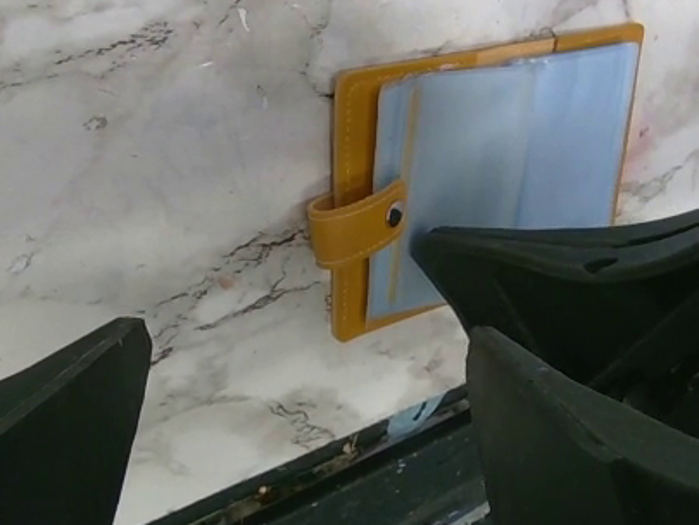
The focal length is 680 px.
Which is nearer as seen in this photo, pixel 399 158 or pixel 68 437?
pixel 68 437

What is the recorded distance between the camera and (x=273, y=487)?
28.6 cm

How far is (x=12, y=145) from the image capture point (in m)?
0.169

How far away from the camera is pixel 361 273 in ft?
0.819

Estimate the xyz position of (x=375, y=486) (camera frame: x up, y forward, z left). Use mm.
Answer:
(-106, 322, -12)

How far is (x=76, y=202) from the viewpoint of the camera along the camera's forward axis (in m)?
0.185

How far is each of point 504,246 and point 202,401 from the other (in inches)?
4.62

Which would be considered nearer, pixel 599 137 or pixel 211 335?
pixel 211 335

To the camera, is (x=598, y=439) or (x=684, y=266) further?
(x=684, y=266)

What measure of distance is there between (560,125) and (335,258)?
113mm

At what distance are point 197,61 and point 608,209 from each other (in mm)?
211

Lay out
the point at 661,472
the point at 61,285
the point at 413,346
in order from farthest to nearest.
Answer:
the point at 413,346 → the point at 61,285 → the point at 661,472

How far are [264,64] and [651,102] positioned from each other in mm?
206

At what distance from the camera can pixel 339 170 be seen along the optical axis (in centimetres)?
22.7

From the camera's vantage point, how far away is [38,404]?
0.095 m

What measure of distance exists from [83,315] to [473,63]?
0.518 ft

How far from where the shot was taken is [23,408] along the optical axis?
0.302 feet

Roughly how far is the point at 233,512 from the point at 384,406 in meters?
0.077

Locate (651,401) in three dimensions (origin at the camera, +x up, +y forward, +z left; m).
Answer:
(-0.037, 0.179, -0.079)

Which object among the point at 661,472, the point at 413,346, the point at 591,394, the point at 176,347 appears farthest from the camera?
the point at 413,346

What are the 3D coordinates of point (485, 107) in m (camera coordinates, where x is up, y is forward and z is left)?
(0.056, 0.246, -0.049)

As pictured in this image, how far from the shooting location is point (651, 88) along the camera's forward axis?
1.034ft

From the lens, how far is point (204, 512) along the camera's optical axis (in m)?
0.265
